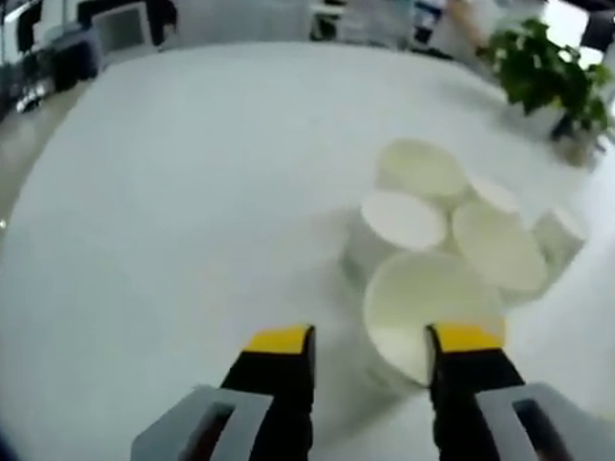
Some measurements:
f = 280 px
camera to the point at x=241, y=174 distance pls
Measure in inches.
11.8 in
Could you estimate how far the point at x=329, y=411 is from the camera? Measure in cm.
15.4 cm
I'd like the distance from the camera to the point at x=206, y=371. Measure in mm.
165 mm
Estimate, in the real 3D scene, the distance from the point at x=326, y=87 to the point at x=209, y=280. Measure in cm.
44.5 cm
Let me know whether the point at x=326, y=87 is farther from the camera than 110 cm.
no
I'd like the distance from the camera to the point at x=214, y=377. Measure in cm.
16.3 cm
